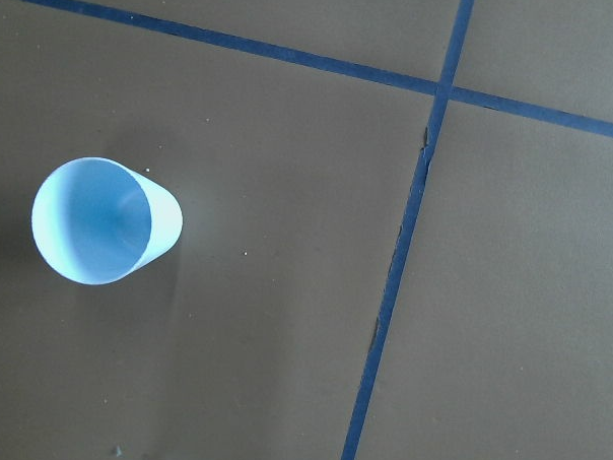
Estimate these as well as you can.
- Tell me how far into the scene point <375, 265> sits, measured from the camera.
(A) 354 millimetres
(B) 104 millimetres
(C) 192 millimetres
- A
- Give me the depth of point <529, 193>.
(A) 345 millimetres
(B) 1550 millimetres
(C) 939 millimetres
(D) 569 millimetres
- A
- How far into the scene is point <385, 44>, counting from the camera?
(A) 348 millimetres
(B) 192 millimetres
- A
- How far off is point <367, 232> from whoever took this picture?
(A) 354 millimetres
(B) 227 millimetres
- A
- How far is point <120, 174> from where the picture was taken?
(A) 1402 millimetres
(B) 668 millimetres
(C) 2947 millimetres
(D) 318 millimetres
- D
